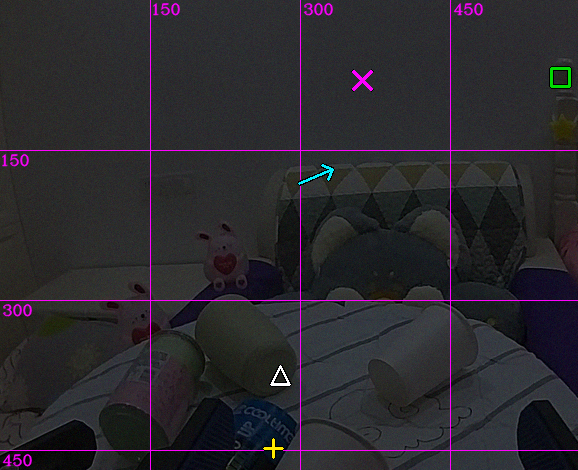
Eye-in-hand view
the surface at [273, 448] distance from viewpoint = 0.287 m
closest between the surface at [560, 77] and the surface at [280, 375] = the surface at [280, 375]
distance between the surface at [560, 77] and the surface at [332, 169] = 0.703 m
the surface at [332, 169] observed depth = 1.293 m
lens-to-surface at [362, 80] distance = 1.242 m
